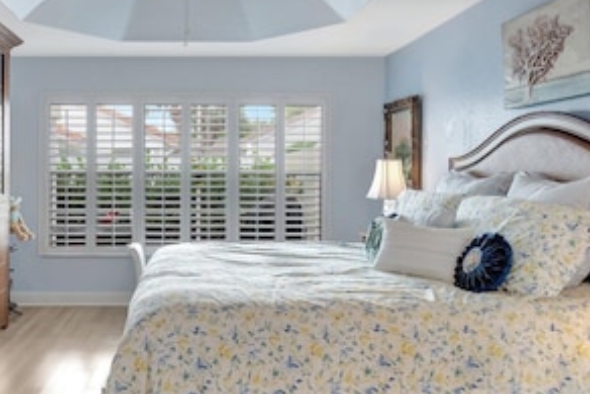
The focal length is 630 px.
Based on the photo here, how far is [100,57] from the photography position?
5937 mm

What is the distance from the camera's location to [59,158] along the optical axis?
5.94 m

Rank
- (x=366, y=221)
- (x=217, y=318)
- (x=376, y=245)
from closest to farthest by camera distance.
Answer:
(x=217, y=318) → (x=376, y=245) → (x=366, y=221)

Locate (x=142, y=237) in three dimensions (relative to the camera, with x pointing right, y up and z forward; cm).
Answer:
(-152, -40, 609)

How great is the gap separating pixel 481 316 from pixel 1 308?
395 centimetres

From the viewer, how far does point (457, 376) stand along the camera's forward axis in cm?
249

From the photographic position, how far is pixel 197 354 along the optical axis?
2.34 metres

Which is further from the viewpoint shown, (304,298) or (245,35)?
(245,35)

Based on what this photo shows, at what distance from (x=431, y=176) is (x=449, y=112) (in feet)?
2.05

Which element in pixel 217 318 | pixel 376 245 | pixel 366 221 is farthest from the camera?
pixel 366 221

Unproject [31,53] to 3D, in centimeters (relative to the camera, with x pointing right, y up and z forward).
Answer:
(-253, 138, 571)

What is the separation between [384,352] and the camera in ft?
8.05

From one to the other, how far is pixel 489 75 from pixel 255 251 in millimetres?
1948

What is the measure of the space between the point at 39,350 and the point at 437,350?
10.3 ft

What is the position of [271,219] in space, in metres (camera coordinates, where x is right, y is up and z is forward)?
(-0.26, -0.22, 6.30)

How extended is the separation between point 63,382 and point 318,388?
2102mm

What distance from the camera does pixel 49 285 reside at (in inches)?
235

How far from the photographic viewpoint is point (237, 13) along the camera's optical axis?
214 inches

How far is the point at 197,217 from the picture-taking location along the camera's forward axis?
20.2 feet

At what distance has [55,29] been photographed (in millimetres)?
4810

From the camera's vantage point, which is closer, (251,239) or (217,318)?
(217,318)

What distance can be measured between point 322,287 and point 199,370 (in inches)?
27.8

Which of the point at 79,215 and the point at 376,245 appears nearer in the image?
the point at 376,245
